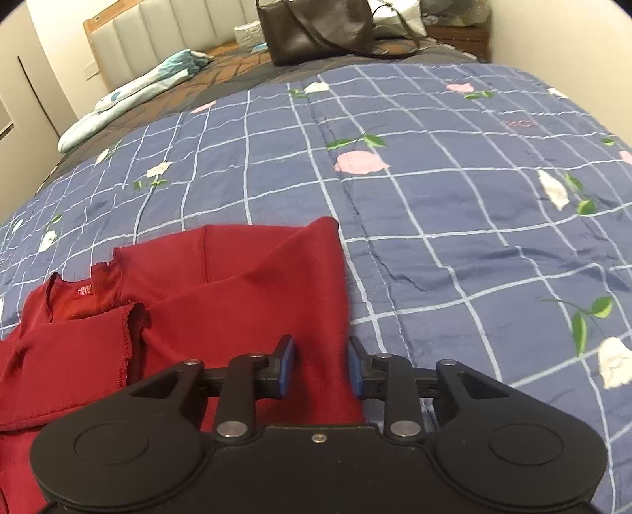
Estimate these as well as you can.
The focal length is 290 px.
<question>Relative to pixel 512,373, how far back does pixel 461,262 sit? A rough figure will do.</question>
<answer>5 cm</answer>
<question>Relative to pixel 292,308, how far back does pixel 352,250 sit? A rough figure will do.</question>
<answer>4 cm</answer>
<question>Relative to pixel 258,324, how far back does pixel 179,55 sit? A rough figure will do.</question>
<answer>55 cm</answer>
<question>Less than 8 cm from the camera: is that where pixel 244,316 is? Reply YES or NO.</question>
<answer>NO</answer>
<question>How far is pixel 179,55 away from pixel 258,324? A rough figure will do.</question>
<answer>107 cm</answer>
